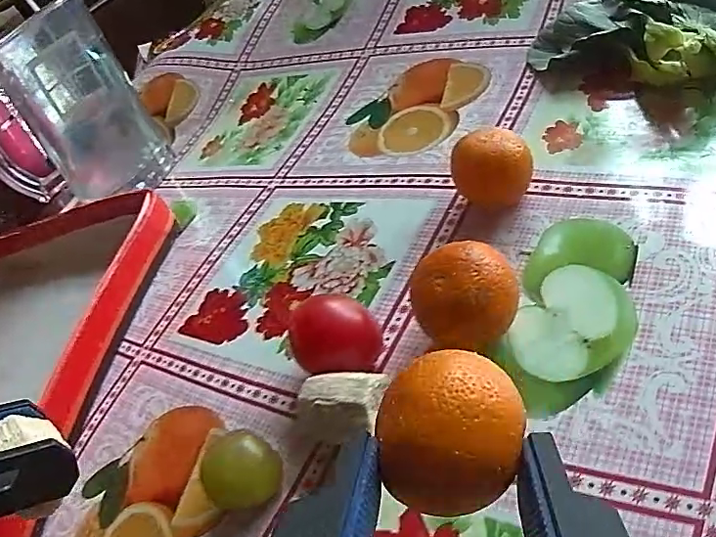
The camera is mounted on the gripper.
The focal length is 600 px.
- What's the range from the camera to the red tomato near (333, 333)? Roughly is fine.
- 8 inches
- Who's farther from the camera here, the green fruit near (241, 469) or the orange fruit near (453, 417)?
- the green fruit
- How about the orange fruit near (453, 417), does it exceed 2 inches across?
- nope
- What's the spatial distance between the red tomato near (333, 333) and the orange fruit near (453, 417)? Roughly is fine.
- 4 inches
